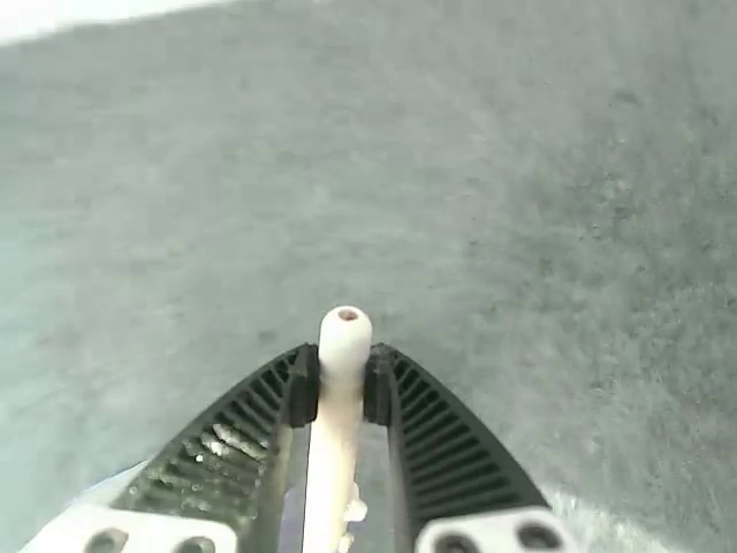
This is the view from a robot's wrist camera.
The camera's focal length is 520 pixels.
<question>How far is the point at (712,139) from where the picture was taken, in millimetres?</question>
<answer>about 257mm</answer>
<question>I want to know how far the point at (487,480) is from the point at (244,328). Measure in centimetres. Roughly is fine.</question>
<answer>about 23cm</answer>
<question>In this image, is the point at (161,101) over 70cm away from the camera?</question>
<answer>no</answer>
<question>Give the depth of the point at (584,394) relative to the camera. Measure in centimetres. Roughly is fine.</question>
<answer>about 25cm</answer>
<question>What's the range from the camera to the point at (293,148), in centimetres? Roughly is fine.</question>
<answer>about 31cm</answer>
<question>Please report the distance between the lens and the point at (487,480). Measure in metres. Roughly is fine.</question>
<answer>about 0.09m</answer>
